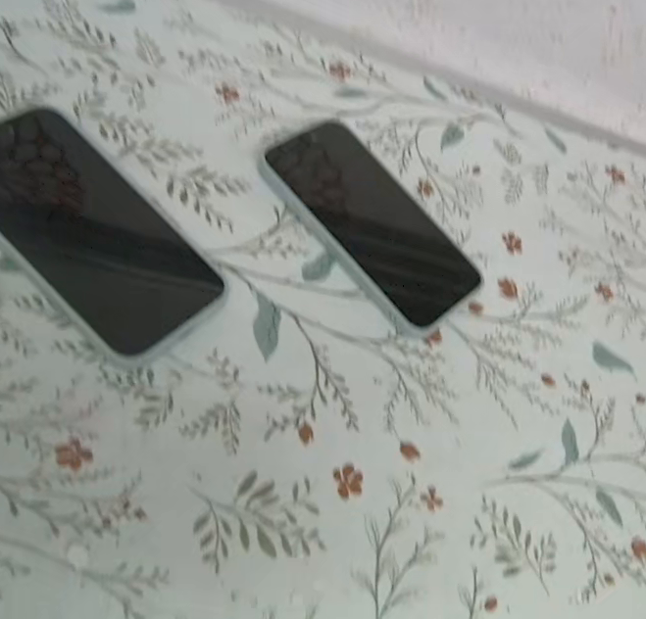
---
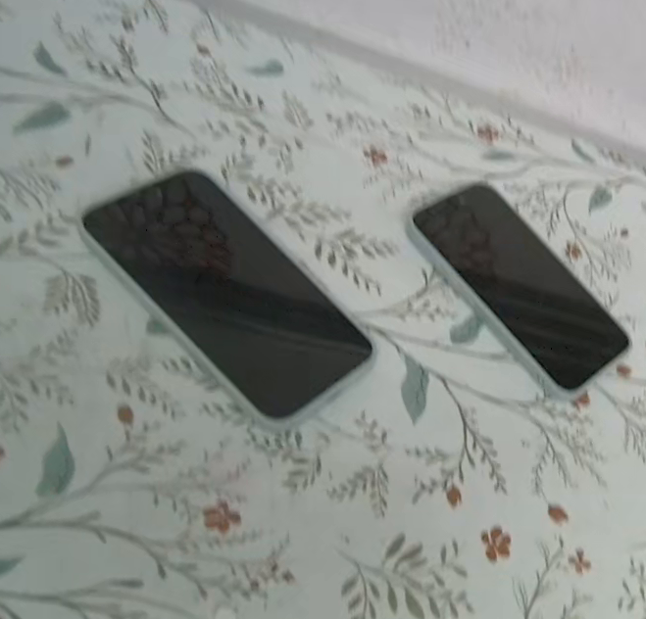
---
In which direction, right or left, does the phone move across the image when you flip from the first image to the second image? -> right
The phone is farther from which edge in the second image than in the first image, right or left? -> left
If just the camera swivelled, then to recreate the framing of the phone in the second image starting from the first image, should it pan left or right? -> left
